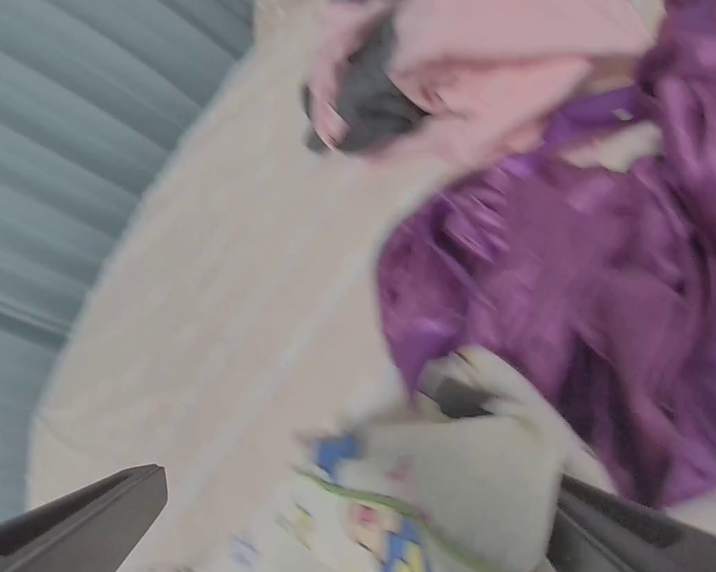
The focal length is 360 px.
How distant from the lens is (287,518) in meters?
0.19

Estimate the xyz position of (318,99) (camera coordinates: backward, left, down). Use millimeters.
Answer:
(-298, 33, -166)

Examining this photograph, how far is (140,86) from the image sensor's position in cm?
97.0

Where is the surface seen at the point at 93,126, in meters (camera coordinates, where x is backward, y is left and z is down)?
(-0.934, 0.858, -0.534)

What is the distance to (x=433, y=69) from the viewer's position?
194mm

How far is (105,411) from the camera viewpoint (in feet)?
1.47

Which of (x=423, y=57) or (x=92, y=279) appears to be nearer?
(x=423, y=57)

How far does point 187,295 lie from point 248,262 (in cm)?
12.1

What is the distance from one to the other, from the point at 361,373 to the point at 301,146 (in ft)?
0.91

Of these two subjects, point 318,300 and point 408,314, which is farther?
point 318,300

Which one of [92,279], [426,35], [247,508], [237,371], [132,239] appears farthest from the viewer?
[92,279]

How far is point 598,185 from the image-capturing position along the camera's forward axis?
13.1 cm

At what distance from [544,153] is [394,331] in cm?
12.3

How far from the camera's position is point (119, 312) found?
587 millimetres

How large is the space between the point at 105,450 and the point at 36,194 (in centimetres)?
103.3

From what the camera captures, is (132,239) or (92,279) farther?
(92,279)

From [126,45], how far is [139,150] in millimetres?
364

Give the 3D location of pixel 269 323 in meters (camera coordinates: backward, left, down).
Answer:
(-0.286, 0.072, 0.031)

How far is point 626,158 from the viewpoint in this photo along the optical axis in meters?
0.16

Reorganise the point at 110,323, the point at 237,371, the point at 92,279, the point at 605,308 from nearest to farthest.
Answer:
1. the point at 605,308
2. the point at 237,371
3. the point at 110,323
4. the point at 92,279

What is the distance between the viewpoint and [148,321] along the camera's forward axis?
46.7 centimetres

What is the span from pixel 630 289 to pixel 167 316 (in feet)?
1.54

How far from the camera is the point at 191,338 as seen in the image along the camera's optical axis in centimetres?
36.0
